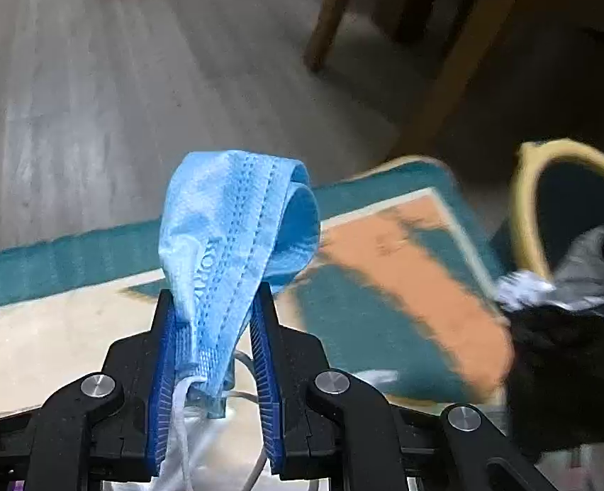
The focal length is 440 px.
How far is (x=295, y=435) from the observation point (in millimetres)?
74

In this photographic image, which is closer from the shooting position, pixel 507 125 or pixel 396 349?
pixel 396 349

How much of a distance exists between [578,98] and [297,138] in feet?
2.895

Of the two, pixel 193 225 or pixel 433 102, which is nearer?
pixel 193 225

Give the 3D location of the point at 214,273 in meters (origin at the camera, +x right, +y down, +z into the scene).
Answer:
(-0.022, 0.007, 0.110)

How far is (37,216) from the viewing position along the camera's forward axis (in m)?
0.505

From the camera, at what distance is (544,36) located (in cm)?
116.6

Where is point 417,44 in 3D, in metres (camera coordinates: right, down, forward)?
(0.286, -0.453, 0.919)

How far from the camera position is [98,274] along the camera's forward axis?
246 millimetres

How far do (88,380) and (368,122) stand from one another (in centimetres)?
71.1

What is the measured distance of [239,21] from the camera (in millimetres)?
831

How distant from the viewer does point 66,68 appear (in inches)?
26.04

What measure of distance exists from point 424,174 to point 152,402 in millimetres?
314

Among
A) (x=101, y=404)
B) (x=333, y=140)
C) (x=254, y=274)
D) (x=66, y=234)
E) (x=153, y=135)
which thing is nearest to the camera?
(x=101, y=404)

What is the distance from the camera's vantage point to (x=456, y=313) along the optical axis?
0.287 meters

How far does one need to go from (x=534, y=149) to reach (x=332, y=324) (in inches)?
9.97

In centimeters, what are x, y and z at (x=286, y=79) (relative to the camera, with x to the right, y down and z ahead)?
(-2.1, -29.6, 74.7)

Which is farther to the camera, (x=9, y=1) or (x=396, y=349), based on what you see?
(x=9, y=1)

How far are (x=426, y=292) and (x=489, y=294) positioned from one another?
0.175 ft

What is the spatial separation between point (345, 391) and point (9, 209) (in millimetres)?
584

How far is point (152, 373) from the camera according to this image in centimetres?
8.4

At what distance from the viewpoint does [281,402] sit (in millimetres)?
80

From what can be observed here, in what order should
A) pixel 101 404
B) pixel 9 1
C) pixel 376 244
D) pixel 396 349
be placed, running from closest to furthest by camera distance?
pixel 101 404, pixel 396 349, pixel 376 244, pixel 9 1
